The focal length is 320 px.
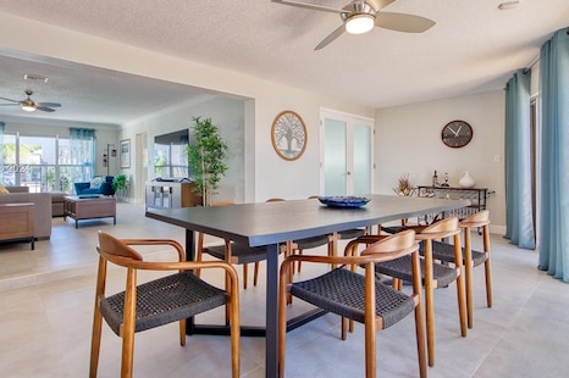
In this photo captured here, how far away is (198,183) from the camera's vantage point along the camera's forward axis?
5.53 meters

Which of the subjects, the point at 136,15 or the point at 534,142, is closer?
the point at 136,15

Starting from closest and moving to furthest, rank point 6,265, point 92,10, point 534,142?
point 92,10
point 6,265
point 534,142

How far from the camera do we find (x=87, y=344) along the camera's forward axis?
187 cm

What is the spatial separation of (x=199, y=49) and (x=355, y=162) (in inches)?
161

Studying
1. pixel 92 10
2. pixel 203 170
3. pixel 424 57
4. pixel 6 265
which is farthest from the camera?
pixel 203 170

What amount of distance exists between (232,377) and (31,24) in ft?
10.4

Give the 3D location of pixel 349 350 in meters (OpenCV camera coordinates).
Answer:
(0.36, 0.91, 1.90)

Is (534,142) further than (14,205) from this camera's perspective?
Yes

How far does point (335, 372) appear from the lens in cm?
169

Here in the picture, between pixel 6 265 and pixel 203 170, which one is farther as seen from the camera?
pixel 203 170

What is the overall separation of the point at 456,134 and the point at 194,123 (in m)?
4.90

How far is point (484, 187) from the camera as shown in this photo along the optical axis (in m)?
5.60

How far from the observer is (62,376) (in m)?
1.57

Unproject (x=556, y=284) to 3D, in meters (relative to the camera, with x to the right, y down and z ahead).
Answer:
(2.40, 0.84, 3.05)

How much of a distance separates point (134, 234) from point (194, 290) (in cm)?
365

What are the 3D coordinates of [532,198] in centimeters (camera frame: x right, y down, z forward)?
(332, 10, 450)

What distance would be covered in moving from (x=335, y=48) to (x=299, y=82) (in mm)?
1335

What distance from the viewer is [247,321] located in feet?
7.33

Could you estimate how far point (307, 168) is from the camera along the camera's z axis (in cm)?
527

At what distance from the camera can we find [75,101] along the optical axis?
20.3ft

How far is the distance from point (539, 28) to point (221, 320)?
375 centimetres

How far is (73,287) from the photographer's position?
9.05ft
